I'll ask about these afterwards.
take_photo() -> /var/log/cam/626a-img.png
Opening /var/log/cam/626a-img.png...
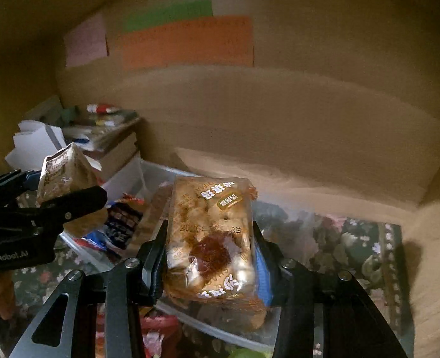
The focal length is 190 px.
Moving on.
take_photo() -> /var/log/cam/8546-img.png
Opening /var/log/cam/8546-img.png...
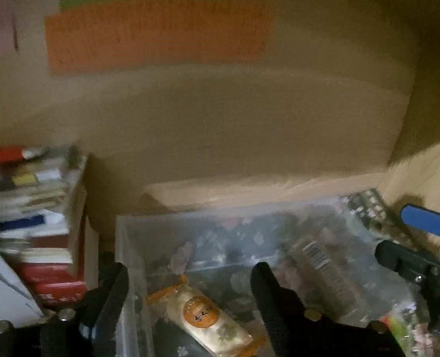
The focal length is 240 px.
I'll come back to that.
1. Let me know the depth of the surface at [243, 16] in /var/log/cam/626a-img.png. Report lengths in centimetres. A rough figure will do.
16 centimetres
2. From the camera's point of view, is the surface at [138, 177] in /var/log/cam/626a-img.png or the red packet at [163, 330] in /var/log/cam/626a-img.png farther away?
The surface at [138, 177] in /var/log/cam/626a-img.png
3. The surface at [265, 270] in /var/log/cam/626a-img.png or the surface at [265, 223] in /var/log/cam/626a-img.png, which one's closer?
The surface at [265, 270] in /var/log/cam/626a-img.png
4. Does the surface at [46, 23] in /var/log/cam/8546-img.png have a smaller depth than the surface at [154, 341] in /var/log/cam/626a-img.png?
Nope
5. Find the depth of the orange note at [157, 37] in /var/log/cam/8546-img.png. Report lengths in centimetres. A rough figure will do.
16 centimetres
